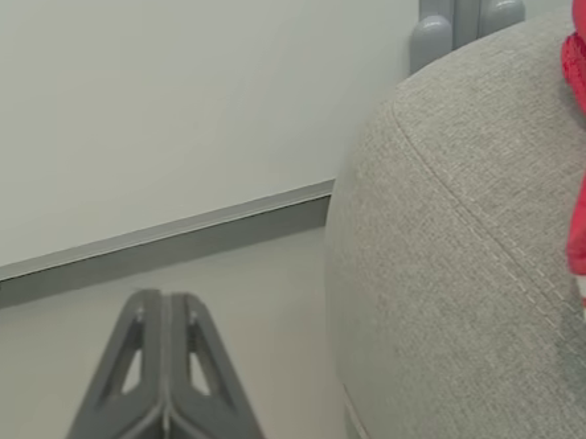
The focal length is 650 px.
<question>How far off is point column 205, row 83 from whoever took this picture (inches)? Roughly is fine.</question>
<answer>26 in</answer>
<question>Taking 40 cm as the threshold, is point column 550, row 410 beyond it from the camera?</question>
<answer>no</answer>
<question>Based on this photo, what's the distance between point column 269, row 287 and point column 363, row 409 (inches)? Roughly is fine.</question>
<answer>13 in</answer>
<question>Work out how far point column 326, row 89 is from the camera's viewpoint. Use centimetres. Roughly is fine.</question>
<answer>69 cm</answer>
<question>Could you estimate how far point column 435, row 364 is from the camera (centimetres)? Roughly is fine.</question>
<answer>31 cm</answer>
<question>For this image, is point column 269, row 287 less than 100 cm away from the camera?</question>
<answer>yes</answer>
